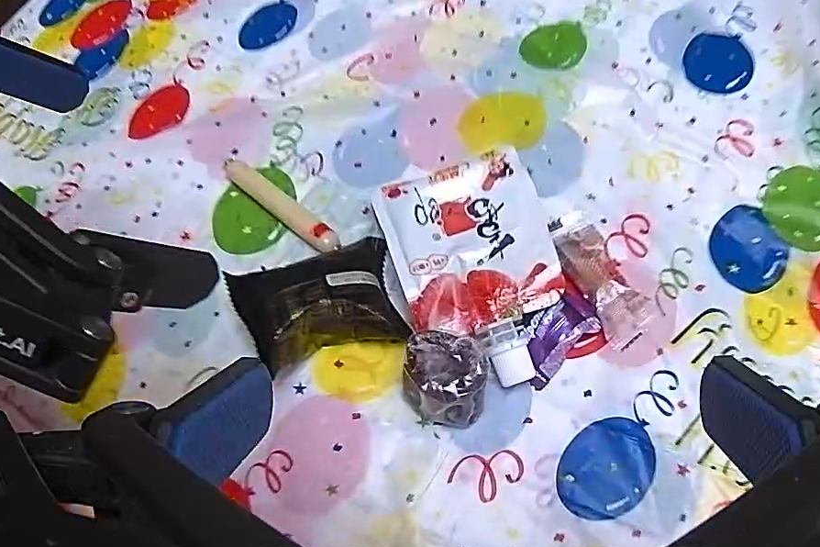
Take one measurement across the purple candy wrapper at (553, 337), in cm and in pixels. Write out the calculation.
True span ≈ 3.5 cm
Edges: (532, 359), (587, 302)
Span in pixels = √((587 - 532)² + (359 - 302)²) = 79 px
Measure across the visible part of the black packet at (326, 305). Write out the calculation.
True span ≈ 6.1 cm
Edges: (246, 327), (385, 289)
Span in pixels = √((385 - 246)² + (327 - 289)²) = 144 px
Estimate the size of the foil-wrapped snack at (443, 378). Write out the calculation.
True span ≈ 3.3 cm
Edges: (403, 370), (485, 387)
Span in pixels = √((485 - 403)² + (387 - 370)²) = 84 px
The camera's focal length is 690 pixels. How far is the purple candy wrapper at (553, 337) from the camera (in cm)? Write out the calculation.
Distance from the camera = focal length · true span / span in pixels = 690 · 3.5 / 79 = 30.6 cm
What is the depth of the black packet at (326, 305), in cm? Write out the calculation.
Distance from the camera = focal length · true span / span in pixels = 690 · 6.1 / 144 = 29.2 cm
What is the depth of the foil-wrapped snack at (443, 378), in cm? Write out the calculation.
Distance from the camera = focal length · true span / span in pixels = 690 · 3.3 / 84 = 27.1 cm
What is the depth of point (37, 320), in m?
0.116
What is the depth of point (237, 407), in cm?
10.6
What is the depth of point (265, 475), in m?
0.265
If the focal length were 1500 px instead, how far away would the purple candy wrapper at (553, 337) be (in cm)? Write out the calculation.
Distance from the camera = focal length · true span / span in pixels = 1500 · 3.5 / 79 = 66.5 cm
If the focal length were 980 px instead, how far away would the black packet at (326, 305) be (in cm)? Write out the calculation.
Distance from the camera = focal length · true span / span in pixels = 980 · 6.1 / 144 = 41.5 cm
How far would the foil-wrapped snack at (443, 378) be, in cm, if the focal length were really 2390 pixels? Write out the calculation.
Distance from the camera = focal length · true span / span in pixels = 2390 · 3.3 / 84 = 93.9 cm
